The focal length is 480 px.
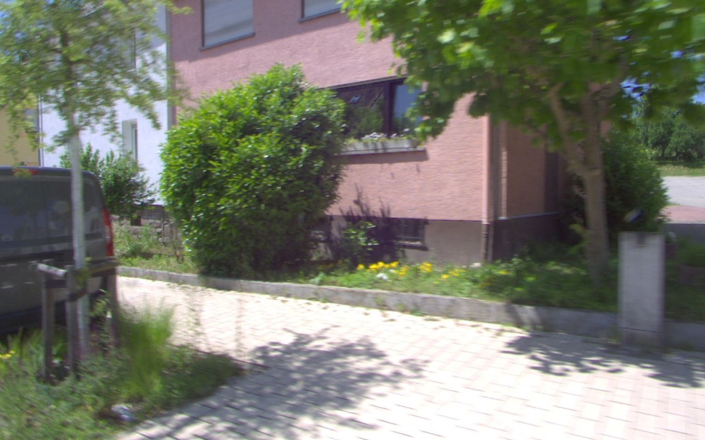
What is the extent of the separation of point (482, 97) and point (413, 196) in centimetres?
338

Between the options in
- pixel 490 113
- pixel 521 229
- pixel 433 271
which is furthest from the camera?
pixel 521 229

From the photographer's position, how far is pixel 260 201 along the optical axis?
24.0 feet

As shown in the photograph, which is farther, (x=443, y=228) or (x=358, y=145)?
(x=358, y=145)

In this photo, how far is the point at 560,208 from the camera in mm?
10081

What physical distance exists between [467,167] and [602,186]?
291cm

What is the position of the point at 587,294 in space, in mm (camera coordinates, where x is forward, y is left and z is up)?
(4931, -2470, -754)

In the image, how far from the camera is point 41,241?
190 inches

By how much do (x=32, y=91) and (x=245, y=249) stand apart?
446cm

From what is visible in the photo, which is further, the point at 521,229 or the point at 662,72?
the point at 521,229

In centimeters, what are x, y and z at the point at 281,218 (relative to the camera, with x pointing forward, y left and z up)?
(729, 107, 3)

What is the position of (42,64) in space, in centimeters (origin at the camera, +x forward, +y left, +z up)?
(353, 224, 108)

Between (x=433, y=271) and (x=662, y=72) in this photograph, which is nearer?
(x=662, y=72)

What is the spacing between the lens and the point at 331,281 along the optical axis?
674 cm

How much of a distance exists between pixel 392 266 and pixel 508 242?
197 cm

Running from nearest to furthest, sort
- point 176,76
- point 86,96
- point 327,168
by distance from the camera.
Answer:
point 176,76 < point 86,96 < point 327,168

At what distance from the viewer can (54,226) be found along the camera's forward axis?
16.1 ft

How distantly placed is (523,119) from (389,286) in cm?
249

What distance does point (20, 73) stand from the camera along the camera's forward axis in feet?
11.4

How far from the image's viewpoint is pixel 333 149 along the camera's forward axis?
7.79 m

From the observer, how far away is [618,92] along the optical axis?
522cm

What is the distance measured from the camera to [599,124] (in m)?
5.21

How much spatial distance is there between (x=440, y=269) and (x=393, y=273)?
1.50 m
